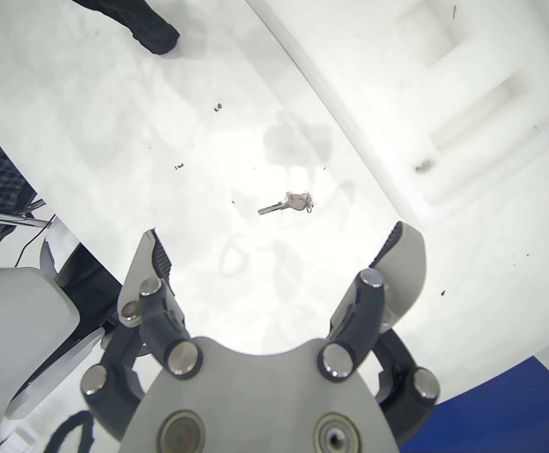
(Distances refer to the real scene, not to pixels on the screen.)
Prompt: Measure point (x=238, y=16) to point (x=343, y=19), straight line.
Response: Approx. 0.105 meters.

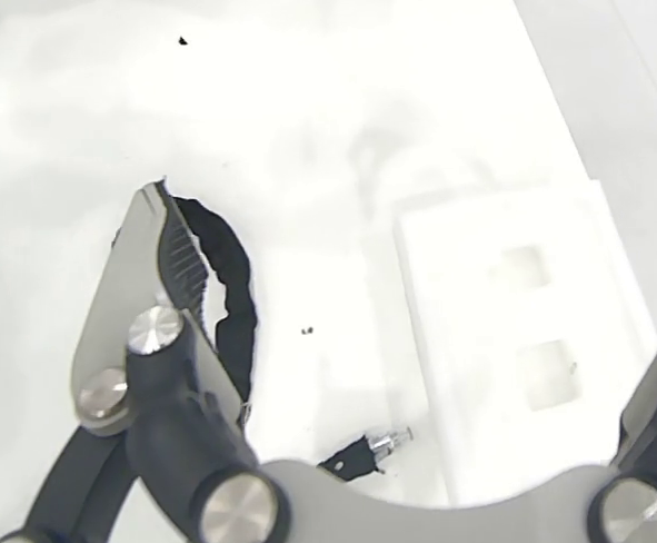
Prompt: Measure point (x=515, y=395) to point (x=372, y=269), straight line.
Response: Approx. 0.164 meters.

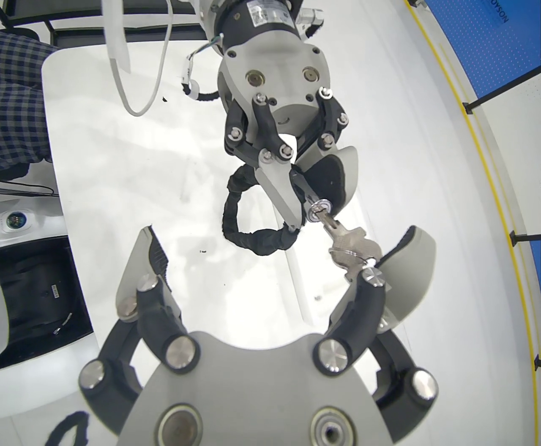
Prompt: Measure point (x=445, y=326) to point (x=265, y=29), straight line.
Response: Approx. 2.079 meters.

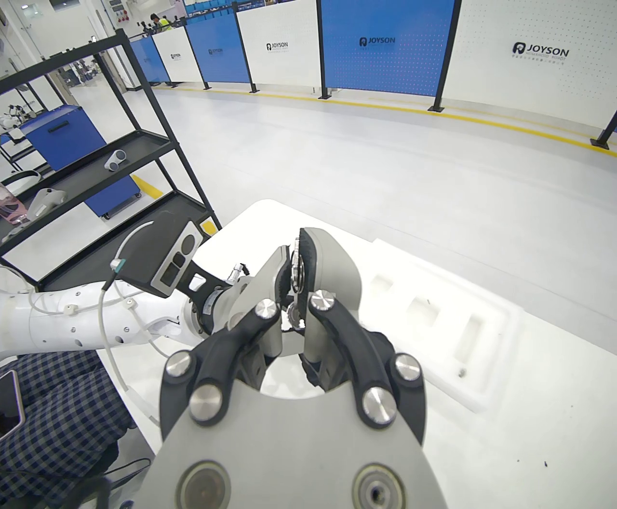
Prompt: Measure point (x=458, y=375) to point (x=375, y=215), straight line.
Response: Approx. 1.295 meters.

